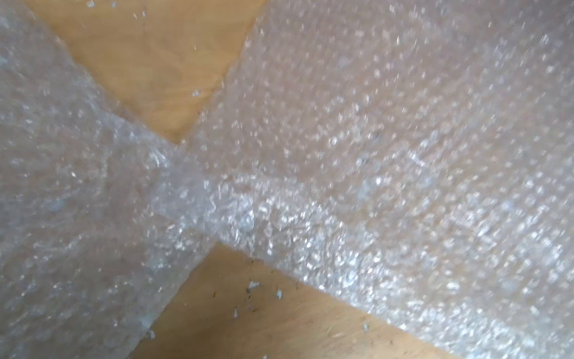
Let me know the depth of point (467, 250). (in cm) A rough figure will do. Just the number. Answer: 19
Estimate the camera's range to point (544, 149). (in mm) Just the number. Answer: 220
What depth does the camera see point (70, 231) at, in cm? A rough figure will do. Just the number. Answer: 16
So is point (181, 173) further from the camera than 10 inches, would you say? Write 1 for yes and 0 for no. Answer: 0
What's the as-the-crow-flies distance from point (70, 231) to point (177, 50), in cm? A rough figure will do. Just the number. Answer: 11
